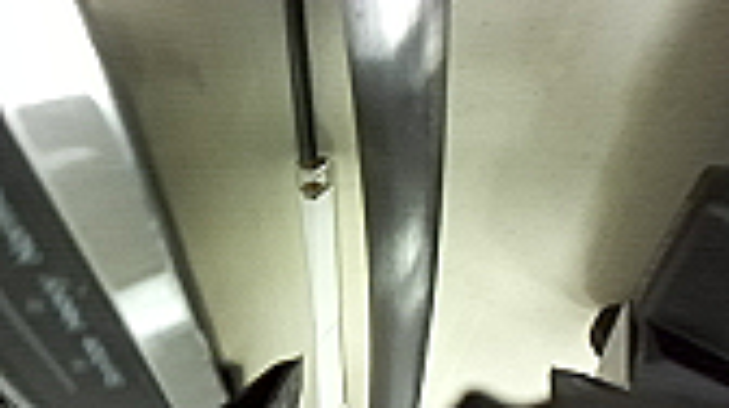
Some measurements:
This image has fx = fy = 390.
Question: Estimate the distance from the camera to the point at (158, 136).
a: 17.7 cm
b: 7.3 cm
c: 11.4 cm
d: 4.7 cm
Answer: a

Question: Distance of the point at (522, 62) from the lens?
a: 63.6 cm
b: 13.7 cm
c: 29.5 cm
d: 137.1 cm
Answer: a

Question: Let me know the depth of the point at (544, 188).
a: 49.9 cm
b: 72.5 cm
Answer: b

